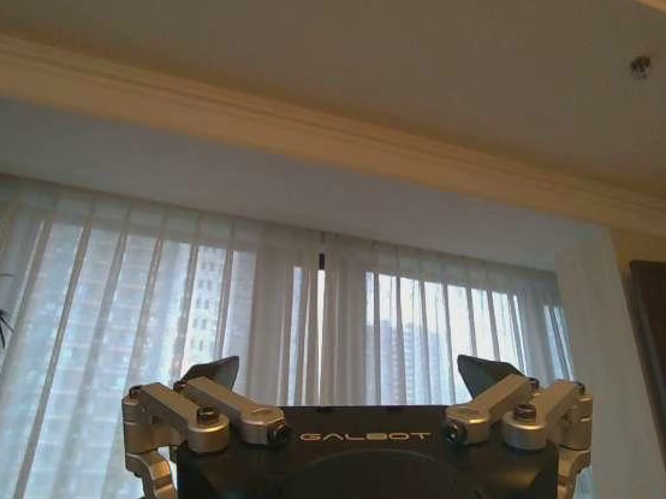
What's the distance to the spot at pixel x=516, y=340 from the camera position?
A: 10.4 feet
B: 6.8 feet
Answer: A
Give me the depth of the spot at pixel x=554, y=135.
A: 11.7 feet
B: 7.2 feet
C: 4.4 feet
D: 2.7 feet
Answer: B
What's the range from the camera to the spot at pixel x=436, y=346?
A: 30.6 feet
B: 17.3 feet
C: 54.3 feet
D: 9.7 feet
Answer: D
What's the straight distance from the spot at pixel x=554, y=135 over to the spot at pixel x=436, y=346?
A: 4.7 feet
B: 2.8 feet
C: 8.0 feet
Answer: A
